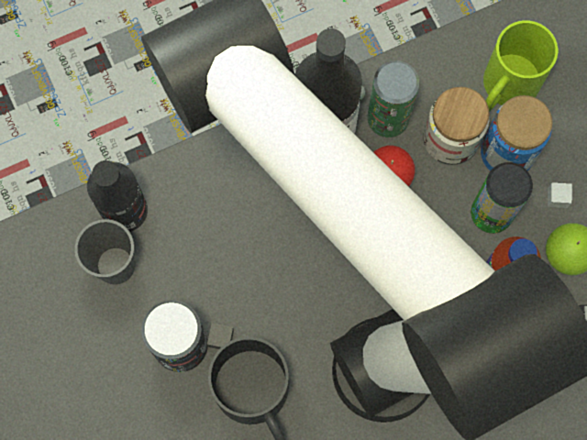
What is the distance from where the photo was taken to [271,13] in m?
2.614

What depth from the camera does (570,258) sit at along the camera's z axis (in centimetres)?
146.3

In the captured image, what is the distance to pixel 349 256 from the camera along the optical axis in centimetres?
91.9

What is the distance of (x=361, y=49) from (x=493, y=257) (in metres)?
1.243

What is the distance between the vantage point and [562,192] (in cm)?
151.3

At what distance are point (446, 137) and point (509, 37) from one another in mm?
161

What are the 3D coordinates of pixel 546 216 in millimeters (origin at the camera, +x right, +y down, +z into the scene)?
(311, -4, 1530)

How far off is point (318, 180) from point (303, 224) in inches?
23.46

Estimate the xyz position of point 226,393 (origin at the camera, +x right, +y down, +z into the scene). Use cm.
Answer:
(-8.0, 20.6, 147.3)

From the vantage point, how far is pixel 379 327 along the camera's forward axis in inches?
52.97

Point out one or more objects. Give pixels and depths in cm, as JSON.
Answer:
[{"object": "bottle", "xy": [117, 194], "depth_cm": 140.0}, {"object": "can", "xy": [174, 335], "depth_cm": 137.1}]

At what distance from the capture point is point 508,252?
1.391m

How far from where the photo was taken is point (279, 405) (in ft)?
4.624

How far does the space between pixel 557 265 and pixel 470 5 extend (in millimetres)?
1250

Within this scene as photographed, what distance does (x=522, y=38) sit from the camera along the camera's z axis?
152.7 cm

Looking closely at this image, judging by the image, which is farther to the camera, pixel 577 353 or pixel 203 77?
pixel 203 77

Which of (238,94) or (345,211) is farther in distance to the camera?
(238,94)
